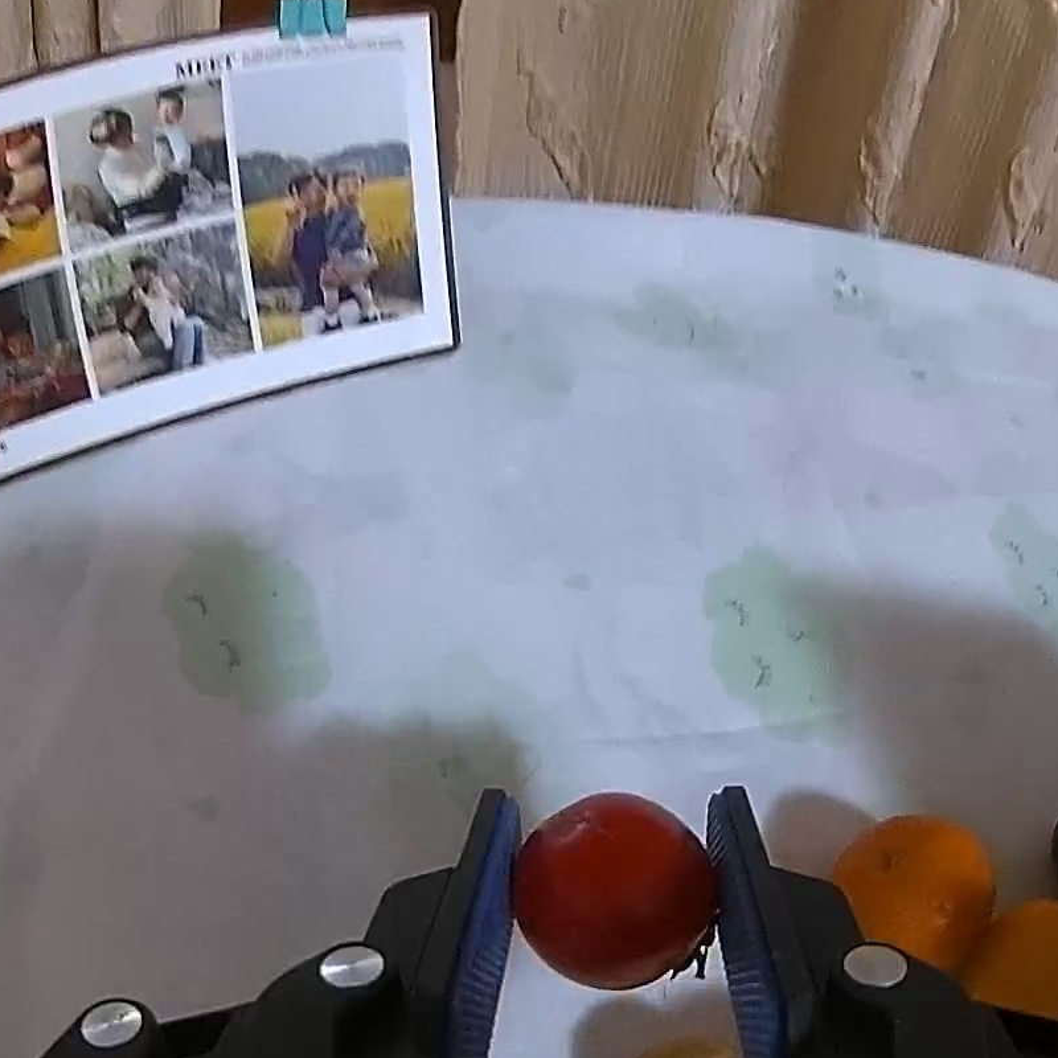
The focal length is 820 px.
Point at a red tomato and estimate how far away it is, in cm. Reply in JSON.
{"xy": [610, 886], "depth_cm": 10.7}
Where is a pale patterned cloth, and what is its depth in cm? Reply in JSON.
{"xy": [845, 528], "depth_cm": 27.9}
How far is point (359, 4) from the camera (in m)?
0.49
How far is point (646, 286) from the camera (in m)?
0.38
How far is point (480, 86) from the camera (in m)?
0.50
